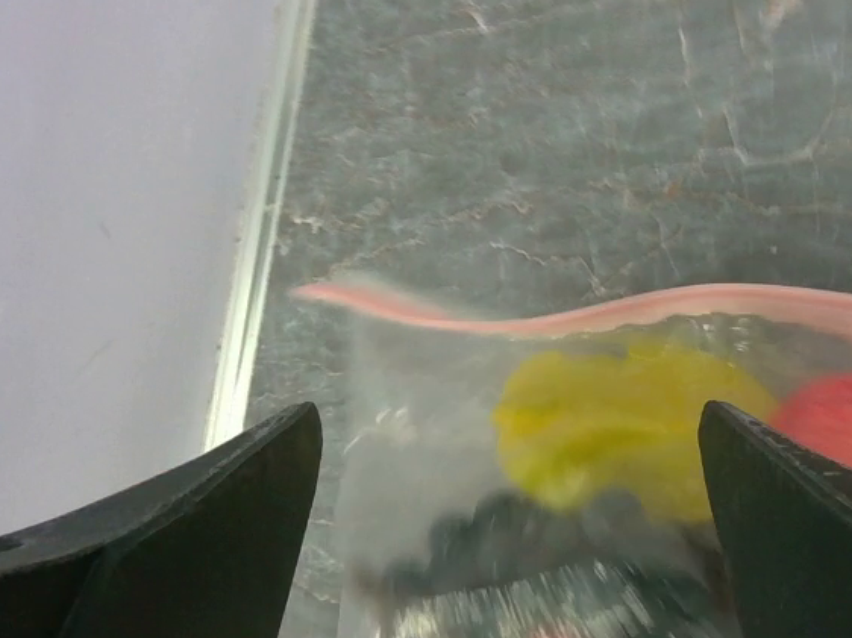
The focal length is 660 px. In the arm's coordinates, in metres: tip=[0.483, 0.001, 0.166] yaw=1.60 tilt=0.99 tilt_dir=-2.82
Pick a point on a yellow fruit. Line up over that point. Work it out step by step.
Yellow fruit: at (599, 411)
Going straight down, the gripper lands at: (652, 395)
Offset right in the picture ≈ -0.023 m
Offset up in the picture ≈ -0.007 m
Picture right, in the arm's axes = (cos(yaw), sin(yaw)) = (cos(1.60), sin(1.60)) = (-0.029, 1.000)
Picture up, in the arm's axes = (-sin(yaw), cos(yaw)) = (-1.000, -0.029)
Move = offset right × picture right + offset up × picture up = -0.023 × (-0.029, 1.000) + (-0.007) × (-1.000, -0.029) = (0.008, -0.023) m
Target = tip + move = (0.483, 0.001) + (0.008, -0.023) = (0.491, -0.022) m
Length of the move = √(0.008² + (-0.023)²) = 0.024 m
Lined up to begin with (within 0.02 m)? 0.024 ≥ 0.02, so no
